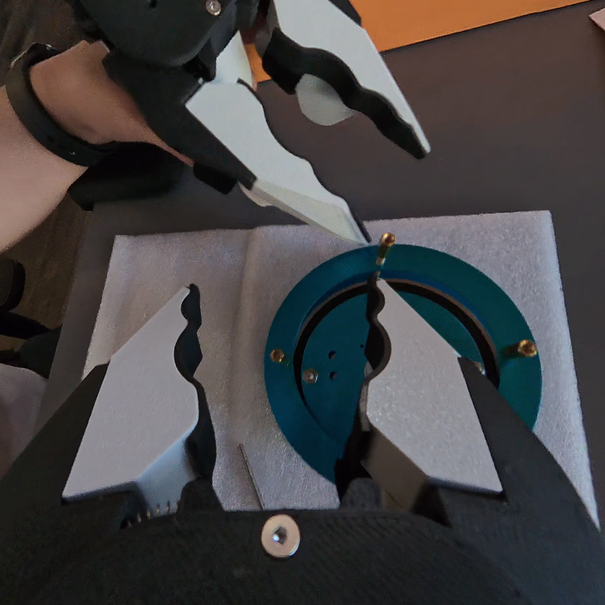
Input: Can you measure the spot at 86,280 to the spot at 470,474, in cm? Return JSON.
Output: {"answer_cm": 26.8}
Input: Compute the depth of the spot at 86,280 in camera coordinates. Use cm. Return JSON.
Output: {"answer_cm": 23.7}
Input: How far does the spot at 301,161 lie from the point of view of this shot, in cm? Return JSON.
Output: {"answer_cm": 14.7}
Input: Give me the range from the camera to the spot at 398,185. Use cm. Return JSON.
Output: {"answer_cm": 21.0}
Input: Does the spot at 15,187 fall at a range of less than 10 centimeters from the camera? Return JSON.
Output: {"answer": false}
